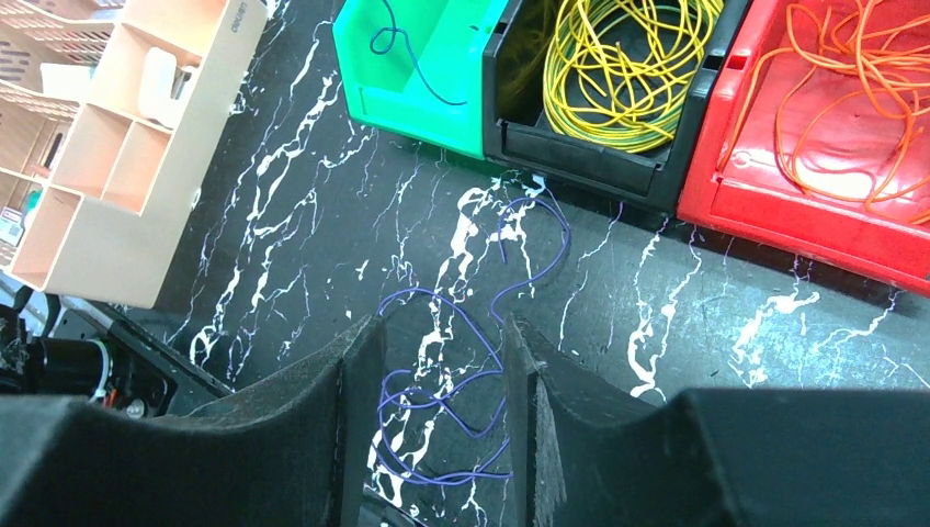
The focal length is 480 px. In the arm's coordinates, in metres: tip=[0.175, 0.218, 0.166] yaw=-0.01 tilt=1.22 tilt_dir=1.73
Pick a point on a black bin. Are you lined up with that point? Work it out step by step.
Black bin: pixel (641, 178)
Spot straight below the gripper: (561, 367)
Offset right in the picture ≈ 0.059 m
Offset up in the picture ≈ 0.091 m
Picture right, in the arm's axes = (cos(yaw), sin(yaw)) = (cos(-0.01), sin(-0.01)) = (1.000, -0.010)
Picture up, in the arm's axes = (-sin(yaw), cos(yaw)) = (0.010, 1.000)
Move = offset right · picture right + offset up · picture up = 0.059 · (1.000, -0.010) + 0.091 · (0.010, 1.000) = (0.060, 0.090) m
Goal = tip + move = (0.175, 0.218) + (0.060, 0.090) = (0.235, 0.308) m
Distance to move = √(0.060² + 0.090²) = 0.108 m
Lined up (within 0.02 m)? 0.108 ≥ 0.02, so no
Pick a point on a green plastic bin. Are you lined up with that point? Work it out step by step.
Green plastic bin: pixel (392, 103)
Spot straight below the gripper: (561, 367)
Offset right in the picture ≈ -0.093 m
Offset up in the picture ≈ 0.180 m
Picture right, in the arm's axes = (cos(yaw), sin(yaw)) = (cos(-0.01), sin(-0.01)) = (1.000, -0.010)
Picture up, in the arm's axes = (-sin(yaw), cos(yaw)) = (0.010, 1.000)
Move = offset right · picture right + offset up · picture up = -0.093 · (1.000, -0.010) + 0.180 · (0.010, 1.000) = (-0.091, 0.181) m
Goal = tip + move = (0.175, 0.218) + (-0.091, 0.181) = (0.084, 0.399) m
Distance to move = √((-0.091)² + 0.181²) = 0.203 m
Lined up (within 0.02 m)? 0.203 ≥ 0.02, so no
